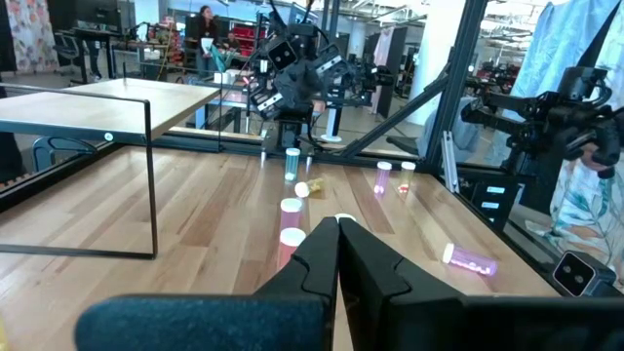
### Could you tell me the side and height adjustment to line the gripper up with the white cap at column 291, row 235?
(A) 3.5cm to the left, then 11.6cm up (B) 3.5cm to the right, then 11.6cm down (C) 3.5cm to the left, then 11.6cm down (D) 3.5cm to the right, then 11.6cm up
(C) 3.5cm to the left, then 11.6cm down

